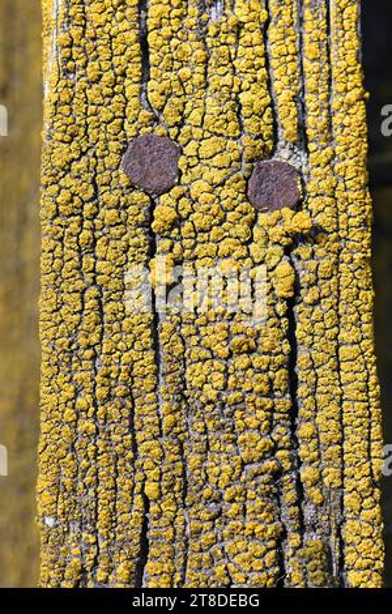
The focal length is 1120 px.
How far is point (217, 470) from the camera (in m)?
0.187
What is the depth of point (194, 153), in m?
0.187
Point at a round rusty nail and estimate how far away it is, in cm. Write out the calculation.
Location: (152, 162)
Edges: (141, 136), (162, 192)
Size in pixels = √((162 - 141)² + (192 - 136)²) = 60 px
Real size ≈ 1.0 cm
Depth = focal length · real size / size in pixels = 1120 · 1.0 / 60 = 18.7 cm
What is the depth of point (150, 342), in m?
0.187
